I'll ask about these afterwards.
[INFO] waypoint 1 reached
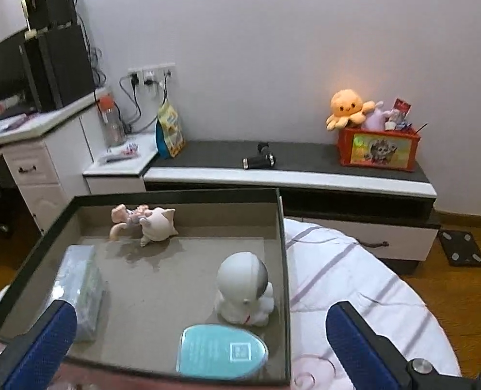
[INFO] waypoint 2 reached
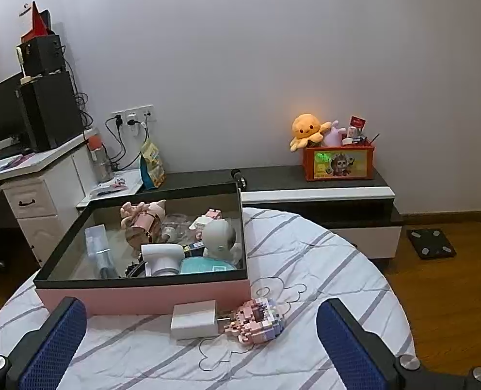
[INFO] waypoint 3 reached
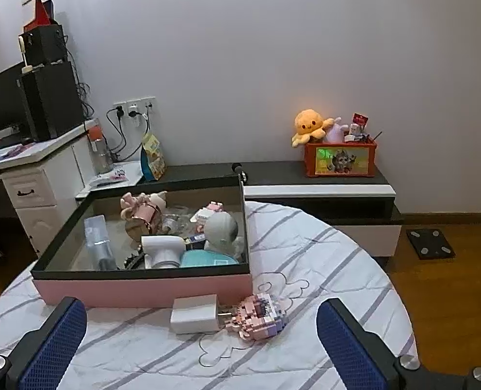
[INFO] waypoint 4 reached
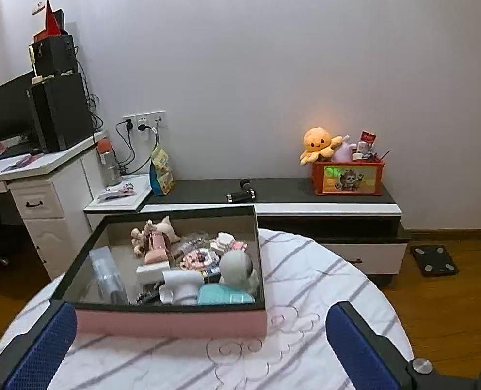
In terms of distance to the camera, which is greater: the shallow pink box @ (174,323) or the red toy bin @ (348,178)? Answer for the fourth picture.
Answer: The red toy bin.
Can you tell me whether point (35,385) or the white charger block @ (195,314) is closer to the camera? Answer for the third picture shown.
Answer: Point (35,385).
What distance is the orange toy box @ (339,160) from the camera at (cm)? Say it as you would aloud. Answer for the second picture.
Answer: One hundred thirty centimetres.
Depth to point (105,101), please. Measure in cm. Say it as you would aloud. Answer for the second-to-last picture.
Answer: One hundred forty-six centimetres.
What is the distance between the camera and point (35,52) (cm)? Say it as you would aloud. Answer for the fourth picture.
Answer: One hundred seven centimetres.
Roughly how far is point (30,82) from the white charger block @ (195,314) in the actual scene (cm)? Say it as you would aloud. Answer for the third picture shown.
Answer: One hundred thirty-eight centimetres.
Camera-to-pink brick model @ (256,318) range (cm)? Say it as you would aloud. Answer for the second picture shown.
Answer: Twenty-nine centimetres.
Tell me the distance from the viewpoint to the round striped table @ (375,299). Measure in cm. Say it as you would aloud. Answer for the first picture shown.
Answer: Twenty-seven centimetres.
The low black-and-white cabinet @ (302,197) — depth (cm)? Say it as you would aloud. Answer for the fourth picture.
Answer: One hundred thirty-two centimetres.
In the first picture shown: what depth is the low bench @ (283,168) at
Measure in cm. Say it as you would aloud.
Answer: One hundred fifteen centimetres.
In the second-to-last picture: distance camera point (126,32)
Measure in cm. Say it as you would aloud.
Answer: One hundred twenty-eight centimetres.
